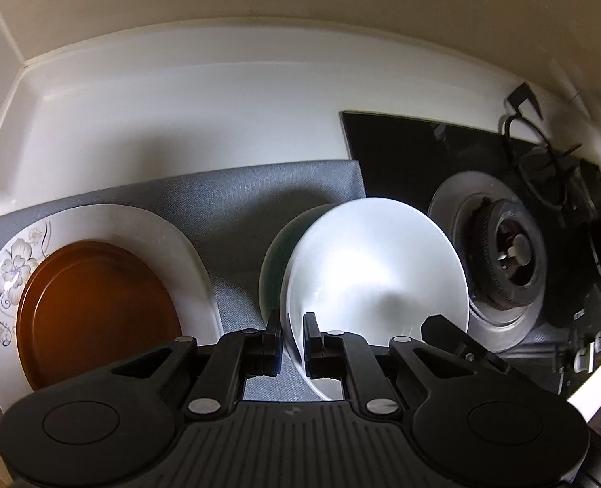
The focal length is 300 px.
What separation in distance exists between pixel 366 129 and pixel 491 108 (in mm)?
248

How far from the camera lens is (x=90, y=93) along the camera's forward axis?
23.4cm

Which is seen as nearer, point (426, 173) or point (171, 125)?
point (171, 125)

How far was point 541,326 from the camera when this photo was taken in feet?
0.906

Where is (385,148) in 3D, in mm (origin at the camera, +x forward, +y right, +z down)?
(283, 85, -94)

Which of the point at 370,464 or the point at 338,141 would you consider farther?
the point at 338,141

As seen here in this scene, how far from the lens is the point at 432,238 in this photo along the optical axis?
0.533ft

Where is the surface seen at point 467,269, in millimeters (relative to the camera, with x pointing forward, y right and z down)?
(257, 159, 24)

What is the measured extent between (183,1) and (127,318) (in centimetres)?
27.7

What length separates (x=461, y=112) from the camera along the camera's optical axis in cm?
33.2

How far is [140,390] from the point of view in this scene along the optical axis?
6.0 cm

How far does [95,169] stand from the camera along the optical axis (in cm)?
21.8

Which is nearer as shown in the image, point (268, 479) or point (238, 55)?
point (268, 479)

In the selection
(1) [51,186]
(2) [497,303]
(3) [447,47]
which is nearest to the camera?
(1) [51,186]

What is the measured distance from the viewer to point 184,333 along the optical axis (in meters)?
0.178

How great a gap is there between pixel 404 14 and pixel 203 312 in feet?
1.125

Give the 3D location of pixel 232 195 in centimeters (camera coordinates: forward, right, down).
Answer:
(23.4, -5.3, -3.8)

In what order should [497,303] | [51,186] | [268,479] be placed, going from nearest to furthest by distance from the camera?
[268,479] → [51,186] → [497,303]

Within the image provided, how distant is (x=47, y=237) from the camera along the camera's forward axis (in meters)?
0.167

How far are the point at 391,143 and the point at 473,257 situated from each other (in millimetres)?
140

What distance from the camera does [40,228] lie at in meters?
0.164

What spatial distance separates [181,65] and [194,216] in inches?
6.86

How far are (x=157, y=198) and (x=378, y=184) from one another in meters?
0.192
